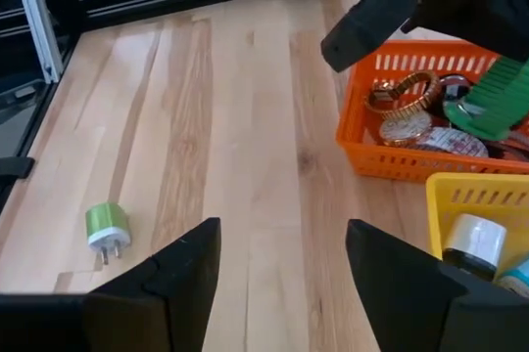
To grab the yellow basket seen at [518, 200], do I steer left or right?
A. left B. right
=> B
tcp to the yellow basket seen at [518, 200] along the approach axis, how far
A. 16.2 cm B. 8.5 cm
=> B
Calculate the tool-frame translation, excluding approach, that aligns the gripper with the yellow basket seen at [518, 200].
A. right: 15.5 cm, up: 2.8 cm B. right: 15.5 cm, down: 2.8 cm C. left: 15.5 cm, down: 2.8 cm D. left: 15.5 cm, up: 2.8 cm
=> B
